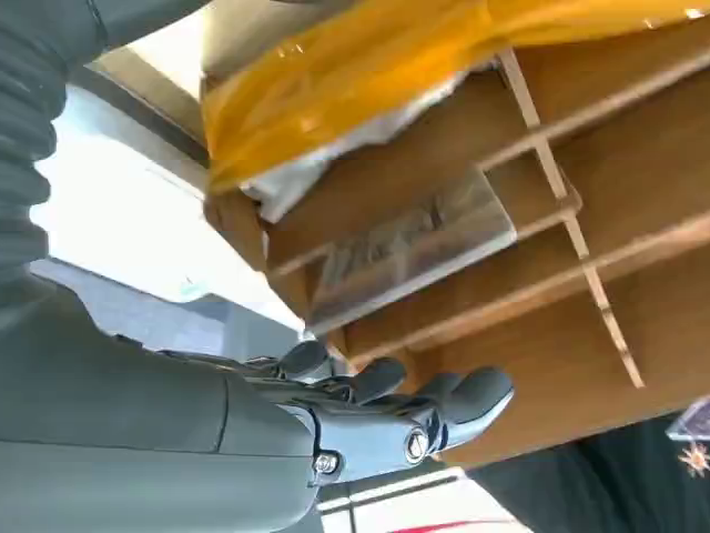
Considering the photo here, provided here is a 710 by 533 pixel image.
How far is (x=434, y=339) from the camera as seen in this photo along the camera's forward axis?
0.843 feet

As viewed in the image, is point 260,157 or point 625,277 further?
point 625,277

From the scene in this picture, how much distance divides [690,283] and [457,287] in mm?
110

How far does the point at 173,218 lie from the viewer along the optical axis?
212 mm

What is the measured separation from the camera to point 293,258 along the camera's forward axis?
0.173m

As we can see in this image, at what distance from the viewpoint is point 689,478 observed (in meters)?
0.655

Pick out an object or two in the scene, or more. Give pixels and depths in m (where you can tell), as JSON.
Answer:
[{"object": "box", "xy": [673, 222], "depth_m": 0.148}, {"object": "clear sleeve", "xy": [413, 250]}, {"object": "yellow wrap", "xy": [374, 67]}]

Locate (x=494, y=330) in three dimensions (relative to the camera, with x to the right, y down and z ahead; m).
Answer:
(0.072, 0.033, 0.247)

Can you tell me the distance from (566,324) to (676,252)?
0.058 m

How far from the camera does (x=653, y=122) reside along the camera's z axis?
16.4 centimetres

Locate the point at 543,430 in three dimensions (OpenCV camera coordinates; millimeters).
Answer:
(86, 75, 215)

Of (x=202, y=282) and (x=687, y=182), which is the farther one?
(x=202, y=282)

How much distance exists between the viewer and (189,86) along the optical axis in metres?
0.190

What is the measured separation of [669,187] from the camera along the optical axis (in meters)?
0.153

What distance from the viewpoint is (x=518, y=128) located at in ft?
0.458

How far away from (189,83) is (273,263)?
8.0 centimetres

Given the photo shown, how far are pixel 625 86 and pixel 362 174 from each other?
0.083m

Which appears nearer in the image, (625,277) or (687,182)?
(687,182)
